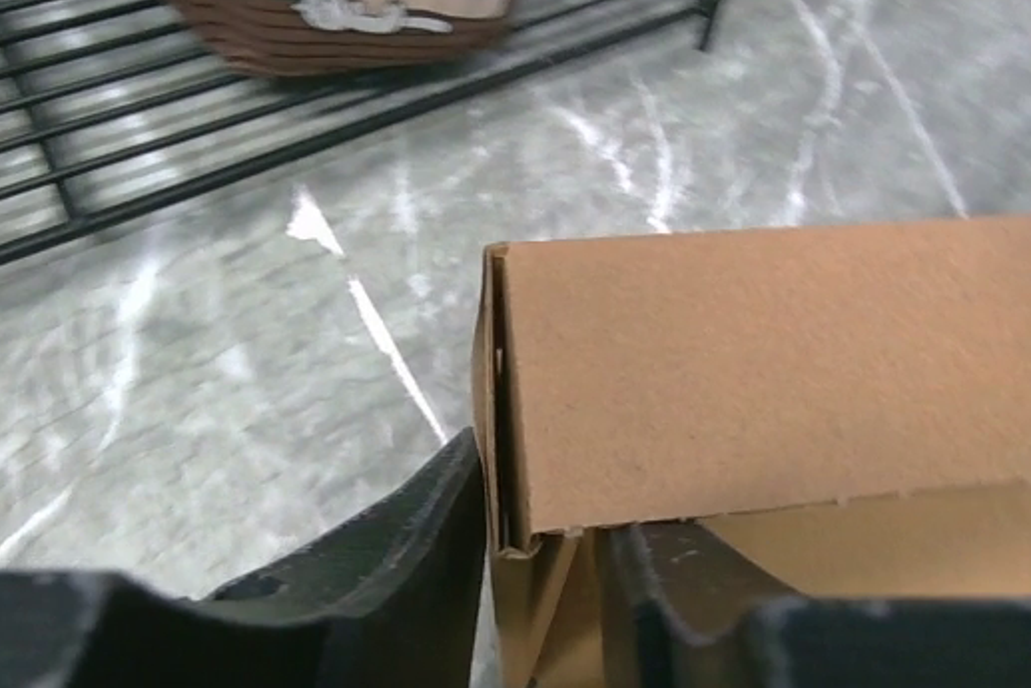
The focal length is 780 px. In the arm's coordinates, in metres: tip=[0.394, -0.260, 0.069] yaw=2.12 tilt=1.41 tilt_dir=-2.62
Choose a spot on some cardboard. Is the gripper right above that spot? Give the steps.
Cardboard: pixel (754, 371)
Where the gripper would land: (540, 450)
Offset right in the image ≈ 0.025 m
Offset up in the image ≈ -0.006 m (as if seen from straight overhead; perspective puts the point's pixel above the landing spot)
Image right, in the arm's axes = (cos(yaw), sin(yaw)) = (cos(2.12), sin(2.12)) = (-0.522, 0.853)
Image up, in the arm's axes = (-sin(yaw), cos(yaw)) = (-0.853, -0.522)
Move = offset right × image right + offset up × image up = 0.025 × (-0.522, 0.853) + (-0.006) × (-0.853, -0.522) = (-0.008, 0.024) m
Goal = tip + move = (0.394, -0.260) + (-0.008, 0.024) = (0.386, -0.236) m
Length of the move = √((-0.008)² + 0.024²) = 0.025 m
Lined up (within 0.02 m)? 0.025 ≥ 0.02, so no
